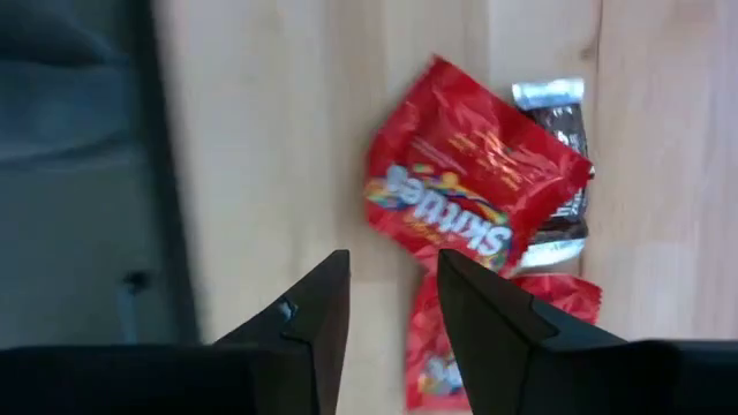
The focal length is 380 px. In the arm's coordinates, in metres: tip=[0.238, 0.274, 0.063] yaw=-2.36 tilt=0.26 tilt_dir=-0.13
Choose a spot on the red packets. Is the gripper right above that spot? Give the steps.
Red packets: pixel (473, 189)
Where the gripper would land: (413, 231)
Gap right in the image ≈ 0.024 m
Gap up in the image ≈ 0.018 m
Image right, in the arm's axes = (cos(yaw), sin(yaw)) = (cos(-2.36), sin(-2.36)) = (-0.710, -0.704)
Image up, in the arm's axes = (-sin(yaw), cos(yaw)) = (0.704, -0.710)
Move = gap right × image right + gap up × image up = 0.024 × (-0.710, -0.704) + 0.018 × (0.704, -0.710) = (-0.004, -0.030) m
Target = tip + move = (0.238, 0.274) + (-0.004, -0.030) = (0.234, 0.244) m
Length of the move = √((-0.004)² + (-0.030)²) = 0.030 m
Lined up (within 0.02 m)? 0.030 ≥ 0.02, so no
